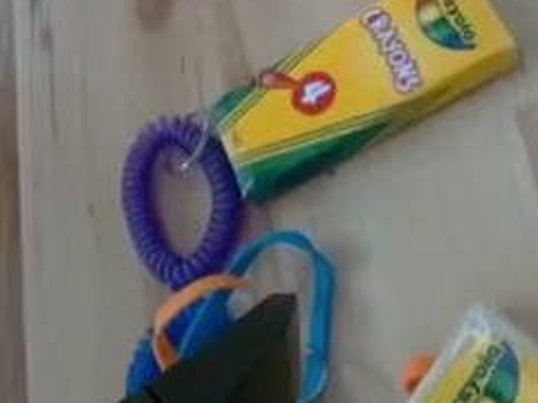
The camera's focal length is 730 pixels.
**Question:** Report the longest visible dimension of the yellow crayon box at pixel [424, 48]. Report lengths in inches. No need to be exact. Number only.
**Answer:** 4

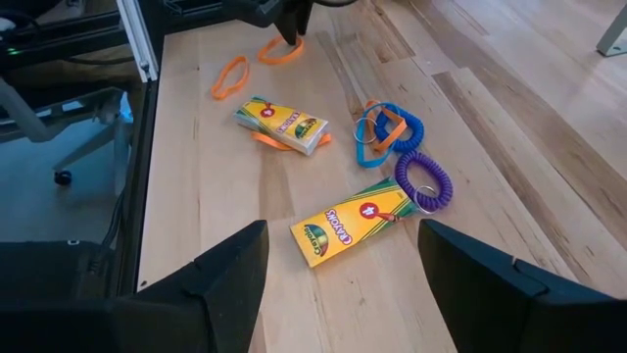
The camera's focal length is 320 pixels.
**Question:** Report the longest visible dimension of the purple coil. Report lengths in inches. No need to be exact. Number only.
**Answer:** 2

